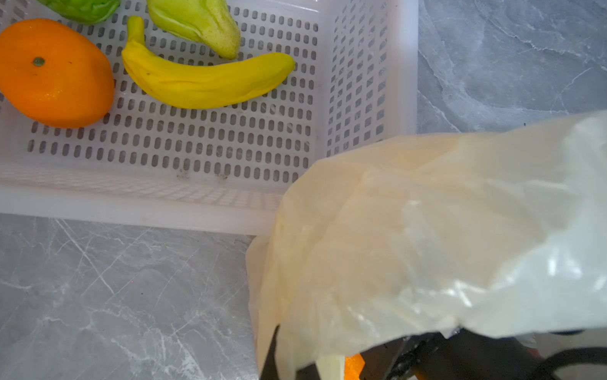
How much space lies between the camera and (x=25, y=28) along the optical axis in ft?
0.603

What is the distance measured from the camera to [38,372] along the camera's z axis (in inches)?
7.92

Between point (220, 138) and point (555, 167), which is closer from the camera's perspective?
point (555, 167)

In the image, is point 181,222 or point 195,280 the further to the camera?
point 195,280

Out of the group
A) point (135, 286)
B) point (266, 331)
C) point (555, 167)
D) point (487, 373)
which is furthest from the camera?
point (135, 286)

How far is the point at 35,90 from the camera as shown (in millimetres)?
179

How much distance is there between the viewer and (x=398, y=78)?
7.29 inches

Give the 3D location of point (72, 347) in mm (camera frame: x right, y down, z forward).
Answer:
(-196, 124, 208)

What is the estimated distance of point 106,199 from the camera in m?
0.137

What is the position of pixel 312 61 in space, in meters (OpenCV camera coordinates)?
(0.009, -0.130, 0.280)

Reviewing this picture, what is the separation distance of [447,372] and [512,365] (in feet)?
0.100

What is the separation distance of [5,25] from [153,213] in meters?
0.227

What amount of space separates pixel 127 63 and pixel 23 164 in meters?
0.121

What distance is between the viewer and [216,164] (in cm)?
24.8

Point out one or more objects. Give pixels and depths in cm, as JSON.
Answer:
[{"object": "pear", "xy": [194, 5], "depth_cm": 20.9}, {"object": "banana", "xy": [202, 81], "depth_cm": 22.0}, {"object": "orange", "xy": [50, 73], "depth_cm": 18.2}]

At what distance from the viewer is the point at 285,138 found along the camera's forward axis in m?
0.262

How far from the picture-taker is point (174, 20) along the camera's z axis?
0.705ft

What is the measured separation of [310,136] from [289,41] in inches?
3.93
